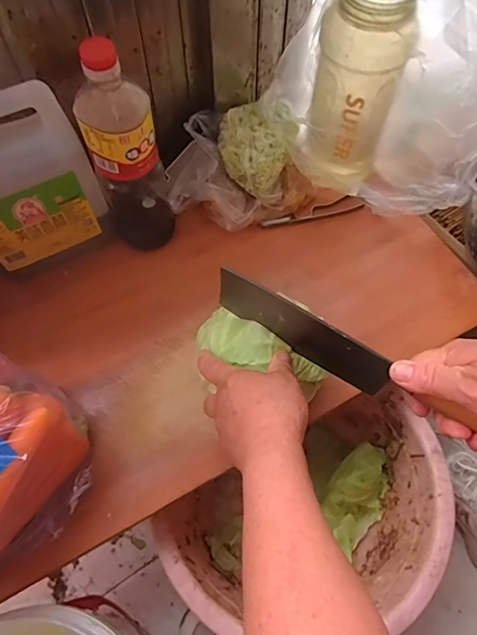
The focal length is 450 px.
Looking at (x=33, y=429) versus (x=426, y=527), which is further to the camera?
(x=426, y=527)

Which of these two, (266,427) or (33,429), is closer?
(266,427)

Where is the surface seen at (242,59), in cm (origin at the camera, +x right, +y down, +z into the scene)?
(0.5, -34.7, 60.1)

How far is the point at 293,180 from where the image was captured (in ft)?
2.074

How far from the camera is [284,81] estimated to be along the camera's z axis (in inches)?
23.54

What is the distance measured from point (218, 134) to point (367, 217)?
0.799 ft

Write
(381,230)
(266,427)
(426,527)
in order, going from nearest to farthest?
1. (266,427)
2. (426,527)
3. (381,230)

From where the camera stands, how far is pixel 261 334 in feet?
1.408

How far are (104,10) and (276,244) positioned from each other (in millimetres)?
333

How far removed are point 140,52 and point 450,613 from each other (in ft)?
2.843

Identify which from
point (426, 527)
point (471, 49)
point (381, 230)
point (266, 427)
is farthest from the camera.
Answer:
point (381, 230)

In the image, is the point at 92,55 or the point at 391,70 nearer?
the point at 92,55

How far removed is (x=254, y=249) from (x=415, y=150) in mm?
268

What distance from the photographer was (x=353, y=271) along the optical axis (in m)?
0.623

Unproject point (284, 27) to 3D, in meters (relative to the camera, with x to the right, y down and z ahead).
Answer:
(0.060, -0.384, 0.591)

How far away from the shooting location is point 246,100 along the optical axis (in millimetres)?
648

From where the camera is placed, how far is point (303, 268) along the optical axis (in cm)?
61.1

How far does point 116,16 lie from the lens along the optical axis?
0.495m

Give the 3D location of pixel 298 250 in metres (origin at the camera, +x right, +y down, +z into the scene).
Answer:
(0.083, -0.093, 0.622)

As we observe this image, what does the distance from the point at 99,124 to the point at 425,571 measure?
2.036 ft

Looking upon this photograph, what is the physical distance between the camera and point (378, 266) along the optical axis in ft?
2.058

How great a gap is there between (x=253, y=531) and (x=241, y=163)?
476 millimetres

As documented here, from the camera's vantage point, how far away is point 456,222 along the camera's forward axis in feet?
2.396
